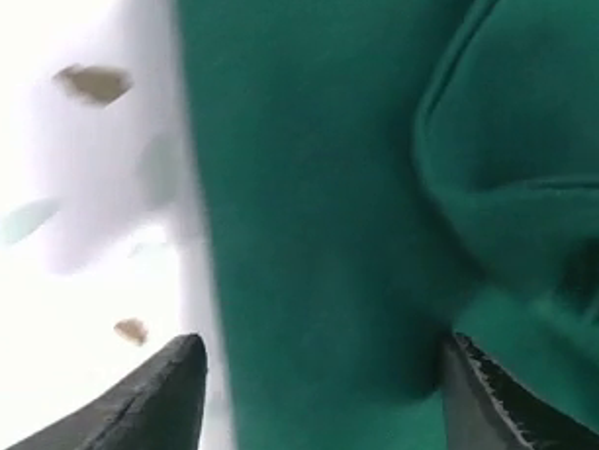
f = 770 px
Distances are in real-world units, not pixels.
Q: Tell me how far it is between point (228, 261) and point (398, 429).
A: Approx. 60 mm.
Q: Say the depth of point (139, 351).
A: Approx. 186 mm.
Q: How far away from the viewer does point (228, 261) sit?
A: Approx. 171 mm.
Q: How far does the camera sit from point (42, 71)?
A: Approx. 148 mm.
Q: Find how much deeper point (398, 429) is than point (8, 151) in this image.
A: Approx. 35 mm.
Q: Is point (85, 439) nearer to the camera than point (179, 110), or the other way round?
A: Point (85, 439).
